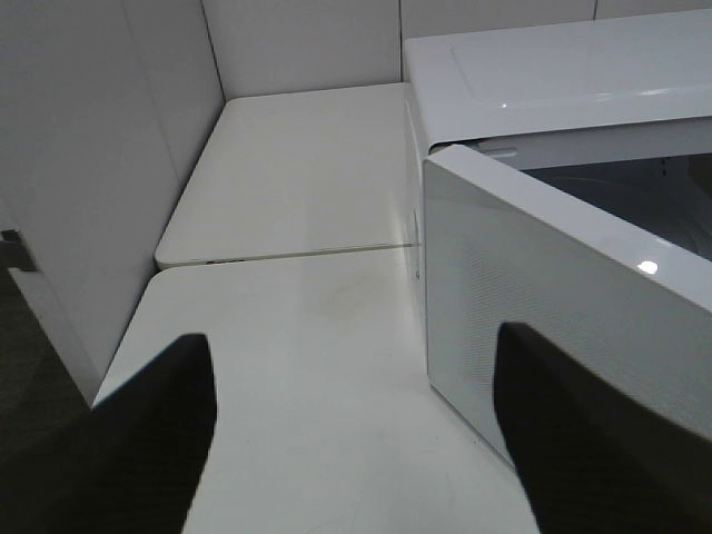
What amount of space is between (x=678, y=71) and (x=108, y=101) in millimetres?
580

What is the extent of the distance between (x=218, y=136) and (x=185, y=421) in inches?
38.78

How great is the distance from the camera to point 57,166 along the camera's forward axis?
0.531 m

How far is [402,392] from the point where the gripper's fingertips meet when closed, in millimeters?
426

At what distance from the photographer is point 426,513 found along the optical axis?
0.432 meters

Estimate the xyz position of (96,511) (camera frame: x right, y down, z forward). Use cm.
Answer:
(-3.2, 3.4, 6.9)

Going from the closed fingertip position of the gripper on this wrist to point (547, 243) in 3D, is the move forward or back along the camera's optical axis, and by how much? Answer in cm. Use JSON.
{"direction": "forward", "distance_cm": 18.9}

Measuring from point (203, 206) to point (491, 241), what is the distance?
1.905 feet

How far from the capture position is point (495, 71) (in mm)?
480

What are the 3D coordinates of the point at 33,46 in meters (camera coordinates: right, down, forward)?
(-0.293, -0.180, 0.507)

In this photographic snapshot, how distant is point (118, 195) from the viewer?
64.9cm

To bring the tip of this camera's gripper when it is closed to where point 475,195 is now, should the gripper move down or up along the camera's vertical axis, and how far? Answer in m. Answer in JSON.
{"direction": "up", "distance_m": 0.062}

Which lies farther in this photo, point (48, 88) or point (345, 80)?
point (345, 80)

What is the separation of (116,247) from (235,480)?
30.9 centimetres

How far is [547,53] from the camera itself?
0.501 metres

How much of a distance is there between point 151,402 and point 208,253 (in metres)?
0.671

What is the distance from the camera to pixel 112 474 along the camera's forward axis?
0.075m

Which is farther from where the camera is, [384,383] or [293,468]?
[384,383]

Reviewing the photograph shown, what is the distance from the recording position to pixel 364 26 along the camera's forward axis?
1.049m

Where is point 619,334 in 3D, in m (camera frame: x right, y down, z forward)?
(0.140, 0.048, 0.292)

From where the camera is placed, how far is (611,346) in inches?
11.86

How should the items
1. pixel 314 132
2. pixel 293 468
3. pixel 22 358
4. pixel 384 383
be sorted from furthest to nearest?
pixel 22 358 > pixel 314 132 > pixel 384 383 > pixel 293 468

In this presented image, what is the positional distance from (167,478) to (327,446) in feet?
1.373

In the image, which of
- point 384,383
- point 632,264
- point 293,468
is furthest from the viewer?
point 384,383

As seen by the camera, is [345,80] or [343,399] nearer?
[343,399]

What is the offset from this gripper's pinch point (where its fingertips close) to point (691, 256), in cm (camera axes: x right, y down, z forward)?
(16.2, -2.5, 14.5)

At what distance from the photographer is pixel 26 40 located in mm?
497
